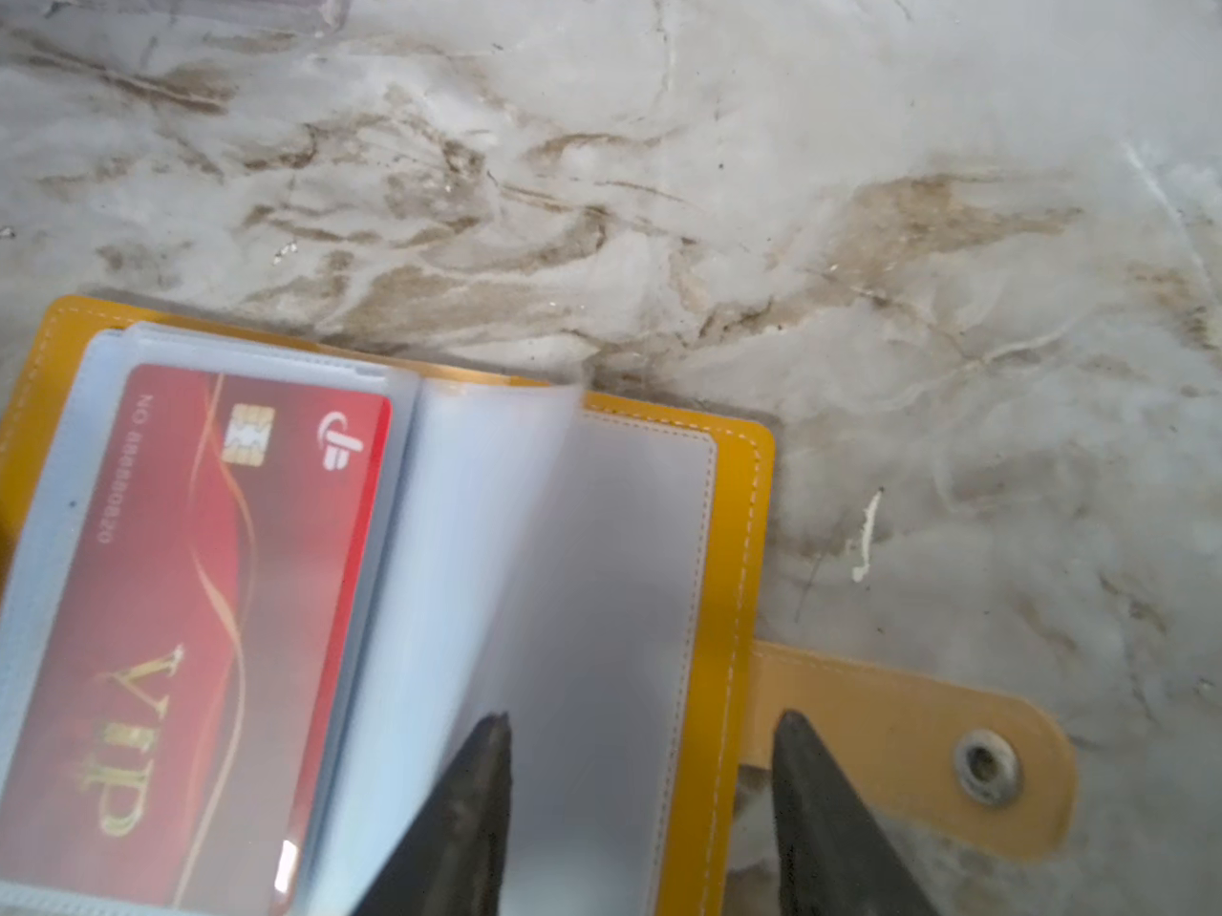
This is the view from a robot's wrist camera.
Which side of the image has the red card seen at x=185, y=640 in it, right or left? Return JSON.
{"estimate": "left"}
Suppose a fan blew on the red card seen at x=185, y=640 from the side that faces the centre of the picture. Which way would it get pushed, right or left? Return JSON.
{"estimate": "left"}
